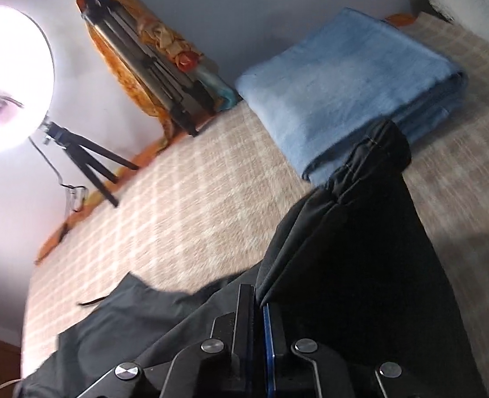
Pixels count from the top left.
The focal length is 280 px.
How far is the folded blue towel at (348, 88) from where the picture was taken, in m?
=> 0.287 m.
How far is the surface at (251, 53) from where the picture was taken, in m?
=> 0.447 m.
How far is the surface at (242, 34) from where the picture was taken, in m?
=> 0.416 m.
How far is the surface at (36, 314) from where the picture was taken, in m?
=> 0.507 m.
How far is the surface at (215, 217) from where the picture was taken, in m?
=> 0.335 m.
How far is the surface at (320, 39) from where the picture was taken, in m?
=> 0.354 m.
